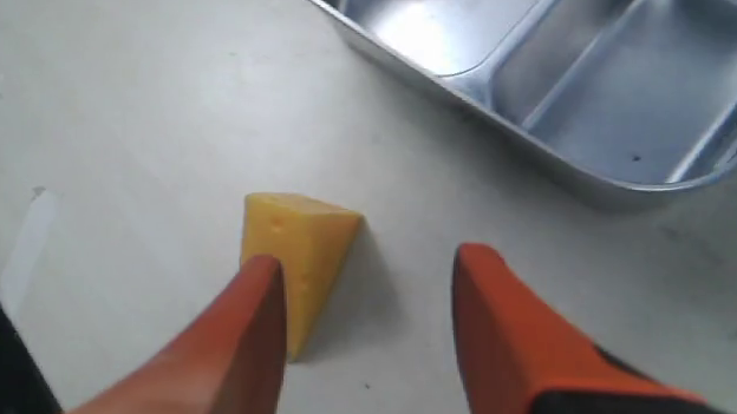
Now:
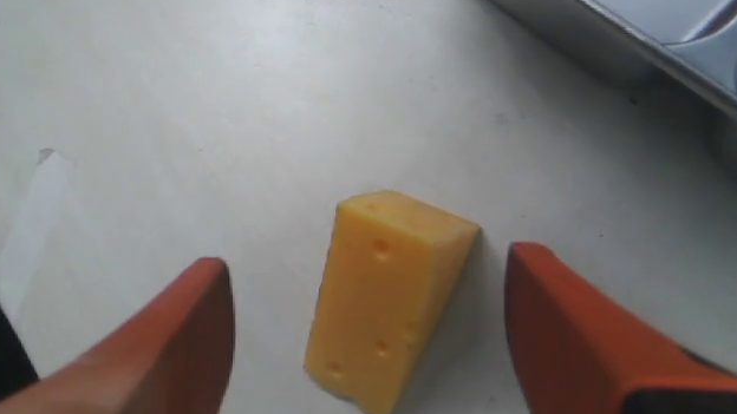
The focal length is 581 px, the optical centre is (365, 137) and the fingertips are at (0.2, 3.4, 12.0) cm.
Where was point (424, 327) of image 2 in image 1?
[315, 279]
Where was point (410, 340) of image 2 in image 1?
[304, 289]
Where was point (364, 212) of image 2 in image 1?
[265, 200]
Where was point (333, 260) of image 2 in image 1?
[246, 237]
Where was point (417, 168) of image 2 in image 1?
[317, 178]
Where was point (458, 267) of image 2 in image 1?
[345, 241]
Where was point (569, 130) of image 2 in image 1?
[420, 143]
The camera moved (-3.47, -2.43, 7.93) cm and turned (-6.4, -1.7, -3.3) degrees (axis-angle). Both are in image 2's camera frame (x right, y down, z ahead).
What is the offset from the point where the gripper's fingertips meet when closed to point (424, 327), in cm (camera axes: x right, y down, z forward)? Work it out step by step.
Same point in image 1: (315, 279)
Lens distortion: small
Corrected for the turn = (315, 279) rotated by (6.4, 1.7, 3.3) degrees = (327, 209)
Disparity in y = 209 - 327 = -118 px
Pixels from centre = 209 - 137 = 72 px
Depth = (focal length * move down - pixels from centre * move ahead) / disparity = (581 * (-2.43) - 72 * 7.93) / (-118) = (-1411.83 - 570.96) / (-118) = -1982.79 / (-118) = 16.8 cm
Right of the camera = (x - centre x) * depth / focal length = (424 - 365) * 16.8 / 581 = 1.7 cm
Down from the camera = (y - centre y) * depth / focal length = (327 - 137) * 16.8 / 581 = 5.5 cm
Offset = (right, down, depth) - fingertips = (1.7, 5.5, 16.8) - (0.2, 3.4, 12.0) = (1.5, 2.1, 4.8) cm
Between the fingers? no
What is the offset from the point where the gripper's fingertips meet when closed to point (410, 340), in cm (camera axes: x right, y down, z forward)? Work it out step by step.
Same point in image 1: (304, 289)
Lens distortion: small
Corrected for the turn = (304, 289) rotated by (6.4, 1.7, 3.3) degrees = (316, 218)
Disparity in y = 218 - 340 = -122 px
Pixels from centre = 218 - 137 = 81 px
Depth = (focal length * move down - pixels from centre * move ahead) / disparity = (581 * (-2.43) - 81 * 7.93) / (-122) = (-1411.83 - 642.33) / (-122) = -2054.16 / (-122) = 16.8 cm
Right of the camera = (x - centre x) * depth / focal length = (410 - 365) * 16.8 / 581 = 1.3 cm
Down from the camera = (y - centre y) * depth / focal length = (340 - 137) * 16.8 / 581 = 5.9 cm
Offset = (right, down, depth) - fingertips = (1.3, 5.9, 16.8) - (0.2, 3.4, 12.0) = (1.1, 2.5, 4.8) cm
Between the fingers? no
